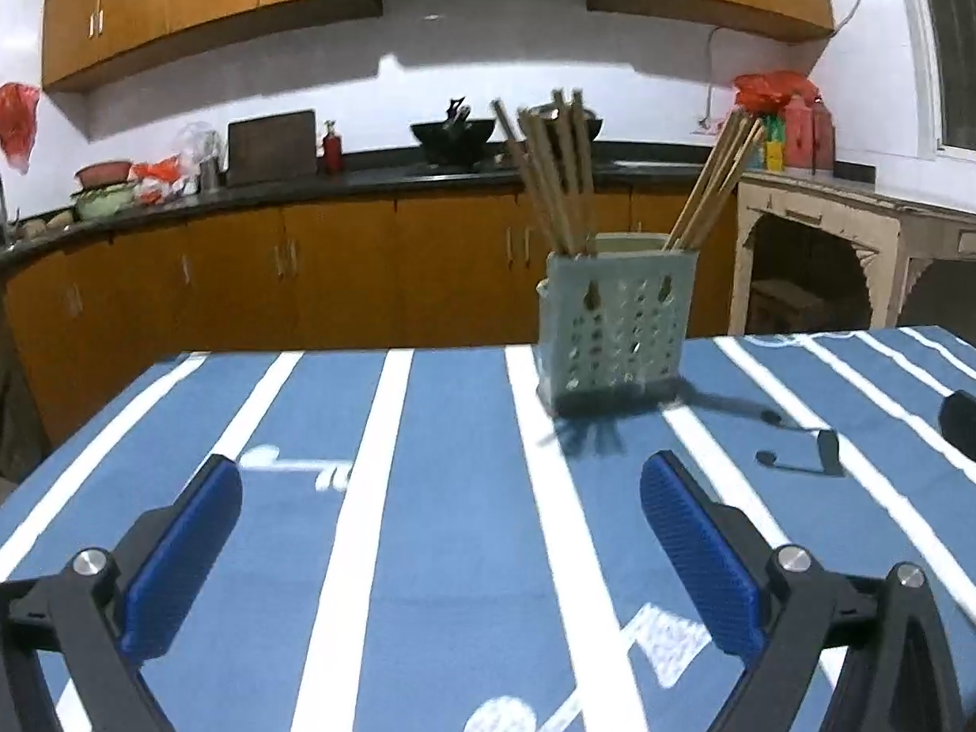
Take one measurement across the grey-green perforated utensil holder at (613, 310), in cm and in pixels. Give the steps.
Physical span ≈ 15.8 cm
Edge pixels: (617, 233), (617, 408)
Span in the image = 408 − 233 = 175 px
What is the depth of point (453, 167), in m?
1.628
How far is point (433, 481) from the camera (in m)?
0.342
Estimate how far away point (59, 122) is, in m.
1.716
